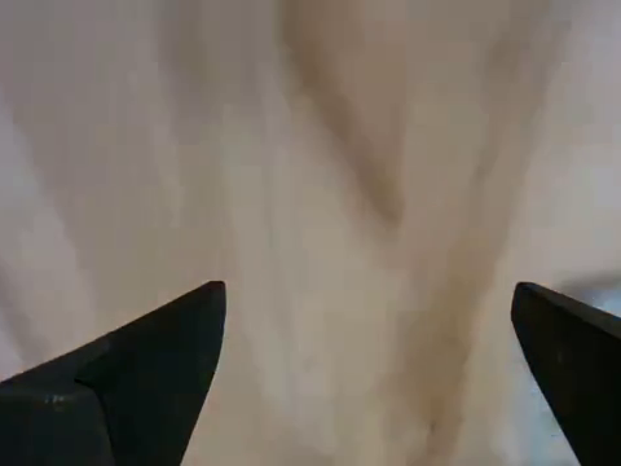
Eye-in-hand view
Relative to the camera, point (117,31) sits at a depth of 137 millimetres.
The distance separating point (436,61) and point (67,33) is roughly 121 millimetres.
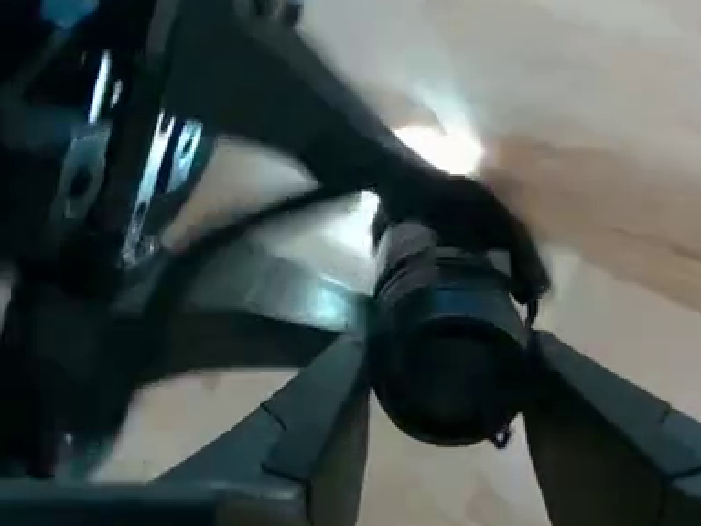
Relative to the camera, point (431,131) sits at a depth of 206 millimetres.
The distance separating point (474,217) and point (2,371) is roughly 92 millimetres.
